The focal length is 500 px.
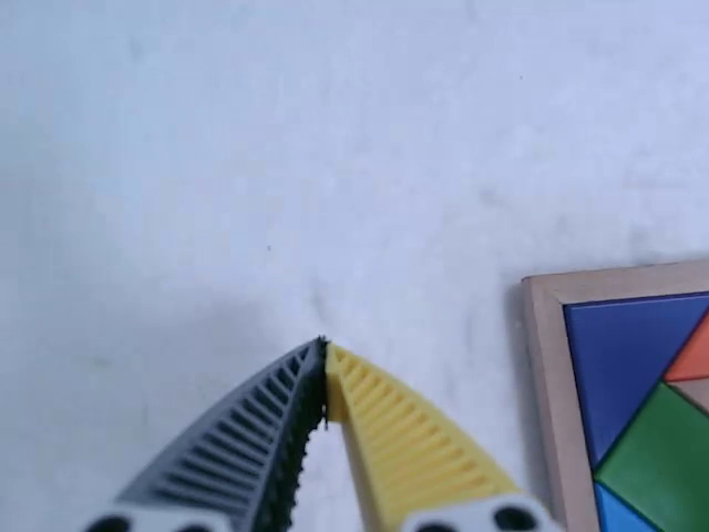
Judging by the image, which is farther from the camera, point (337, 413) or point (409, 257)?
point (409, 257)

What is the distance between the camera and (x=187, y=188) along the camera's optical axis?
0.559 ft

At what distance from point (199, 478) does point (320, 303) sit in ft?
0.280

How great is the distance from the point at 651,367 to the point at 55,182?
0.201 m

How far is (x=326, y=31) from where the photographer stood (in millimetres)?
180

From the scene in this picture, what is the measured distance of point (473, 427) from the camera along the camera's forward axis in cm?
15.7

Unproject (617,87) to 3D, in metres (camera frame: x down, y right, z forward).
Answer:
(-0.063, 0.093, 0.176)

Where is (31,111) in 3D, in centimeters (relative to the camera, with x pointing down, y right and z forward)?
(-5.4, -11.3, 17.5)

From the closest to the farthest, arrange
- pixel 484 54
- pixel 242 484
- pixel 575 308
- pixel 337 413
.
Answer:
pixel 242 484 < pixel 337 413 < pixel 575 308 < pixel 484 54

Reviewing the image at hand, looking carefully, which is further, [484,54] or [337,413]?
[484,54]

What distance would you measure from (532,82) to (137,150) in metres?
0.139

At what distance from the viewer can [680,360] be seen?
152 mm

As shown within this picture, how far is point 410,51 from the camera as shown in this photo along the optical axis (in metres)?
0.179

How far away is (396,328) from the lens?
0.533 feet

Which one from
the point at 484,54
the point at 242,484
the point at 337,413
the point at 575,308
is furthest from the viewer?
the point at 484,54

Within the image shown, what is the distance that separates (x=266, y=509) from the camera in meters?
0.079

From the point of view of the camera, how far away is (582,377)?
0.497 ft

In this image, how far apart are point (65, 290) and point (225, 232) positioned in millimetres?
55

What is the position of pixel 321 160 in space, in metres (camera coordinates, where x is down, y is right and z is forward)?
(-0.037, -0.011, 0.172)

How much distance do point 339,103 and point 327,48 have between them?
21 millimetres

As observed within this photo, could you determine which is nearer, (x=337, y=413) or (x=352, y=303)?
(x=337, y=413)

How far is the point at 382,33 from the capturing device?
0.590 feet

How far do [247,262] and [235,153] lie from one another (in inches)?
1.51
